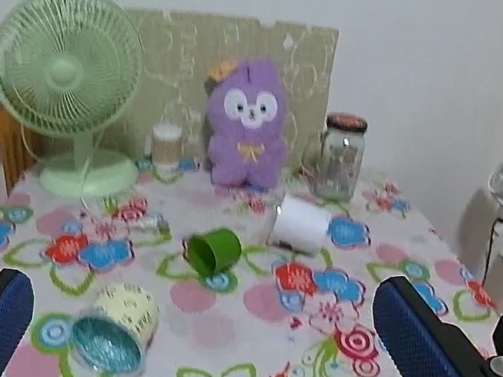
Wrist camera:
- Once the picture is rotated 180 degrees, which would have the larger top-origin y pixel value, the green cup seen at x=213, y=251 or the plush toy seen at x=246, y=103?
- the plush toy
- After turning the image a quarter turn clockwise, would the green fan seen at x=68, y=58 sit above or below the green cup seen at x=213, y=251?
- above
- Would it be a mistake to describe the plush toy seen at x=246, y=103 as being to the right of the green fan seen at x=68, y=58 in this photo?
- no
